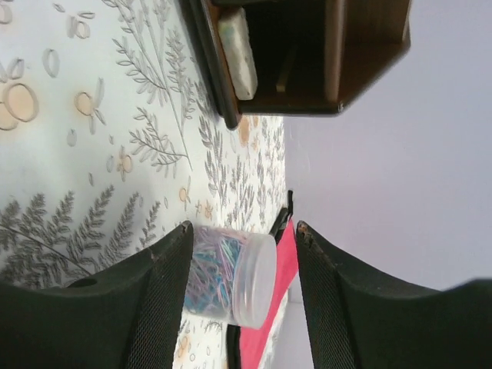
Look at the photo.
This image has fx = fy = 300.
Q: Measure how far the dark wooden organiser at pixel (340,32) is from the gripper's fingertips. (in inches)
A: 4.7 in
